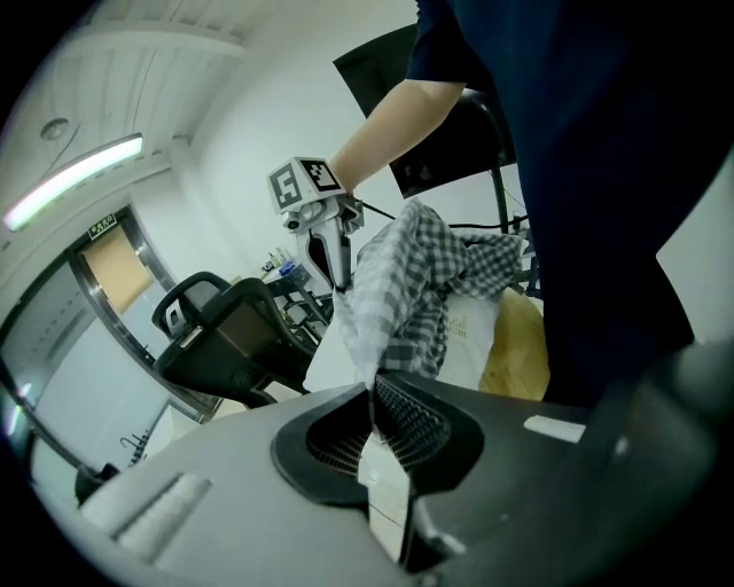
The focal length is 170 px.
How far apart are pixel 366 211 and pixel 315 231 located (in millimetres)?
1116

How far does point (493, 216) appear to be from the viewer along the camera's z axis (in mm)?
994

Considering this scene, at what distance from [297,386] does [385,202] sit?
1232 mm

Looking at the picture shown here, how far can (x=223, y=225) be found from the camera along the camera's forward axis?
160.9cm

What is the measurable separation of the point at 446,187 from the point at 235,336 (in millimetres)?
1358

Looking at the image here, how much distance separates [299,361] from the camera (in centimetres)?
73.3

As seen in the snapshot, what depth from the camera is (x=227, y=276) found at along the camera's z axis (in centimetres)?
182.6

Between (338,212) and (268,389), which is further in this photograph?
(268,389)

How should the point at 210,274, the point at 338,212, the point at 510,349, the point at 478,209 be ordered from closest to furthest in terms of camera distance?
the point at 338,212 < the point at 510,349 < the point at 210,274 < the point at 478,209

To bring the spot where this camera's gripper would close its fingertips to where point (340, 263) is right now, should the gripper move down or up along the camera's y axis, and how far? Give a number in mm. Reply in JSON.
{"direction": "up", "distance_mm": 90}

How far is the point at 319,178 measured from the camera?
198 millimetres

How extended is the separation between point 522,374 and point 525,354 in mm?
47

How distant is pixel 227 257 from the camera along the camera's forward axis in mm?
1857

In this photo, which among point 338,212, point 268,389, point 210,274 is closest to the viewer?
point 338,212

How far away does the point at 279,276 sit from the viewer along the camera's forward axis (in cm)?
124.4

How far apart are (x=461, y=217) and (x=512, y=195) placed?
0.360m

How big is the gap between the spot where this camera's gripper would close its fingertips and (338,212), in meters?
0.203

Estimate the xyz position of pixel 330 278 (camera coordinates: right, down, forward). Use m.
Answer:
(-0.059, -0.017, 0.257)

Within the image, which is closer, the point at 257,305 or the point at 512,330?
the point at 512,330

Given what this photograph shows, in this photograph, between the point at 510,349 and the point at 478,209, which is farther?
the point at 478,209

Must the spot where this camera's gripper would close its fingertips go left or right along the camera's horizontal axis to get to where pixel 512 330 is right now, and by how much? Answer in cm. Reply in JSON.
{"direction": "right", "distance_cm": 32.4}

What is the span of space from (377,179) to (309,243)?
1.083m

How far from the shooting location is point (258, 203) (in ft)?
4.588

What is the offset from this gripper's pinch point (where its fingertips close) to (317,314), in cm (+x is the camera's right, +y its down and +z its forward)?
(-44.3, 15.3, 126.7)

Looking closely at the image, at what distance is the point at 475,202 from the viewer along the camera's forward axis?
3.222 ft

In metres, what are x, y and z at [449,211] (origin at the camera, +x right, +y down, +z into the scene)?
(0.540, -0.537, 1.073)

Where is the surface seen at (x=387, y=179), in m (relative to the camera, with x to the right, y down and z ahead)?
(0.114, -0.749, 1.060)
